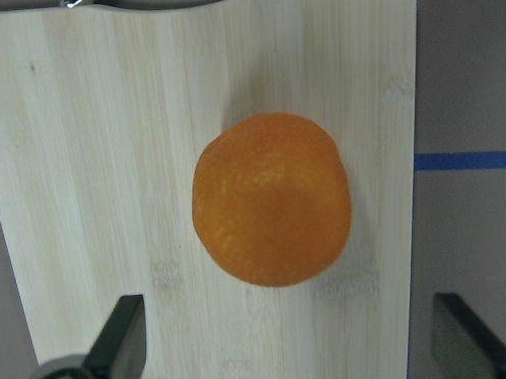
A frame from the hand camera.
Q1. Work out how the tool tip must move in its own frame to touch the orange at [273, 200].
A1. 0.3 cm to the left, 3.1 cm up and 2.6 cm forward

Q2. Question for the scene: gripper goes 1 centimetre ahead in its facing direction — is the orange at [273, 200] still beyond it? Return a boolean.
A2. True

